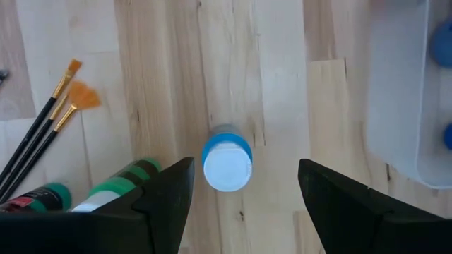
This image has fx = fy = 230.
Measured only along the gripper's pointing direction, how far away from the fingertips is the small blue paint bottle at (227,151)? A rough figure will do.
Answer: Ignoring sideways offset, the small blue paint bottle at (227,151) is ahead of the fingertips along the tool axis by 21 millimetres.
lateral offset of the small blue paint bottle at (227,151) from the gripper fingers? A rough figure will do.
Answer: The left/right displacement of the small blue paint bottle at (227,151) relative to the tool tip is 10 millimetres left.
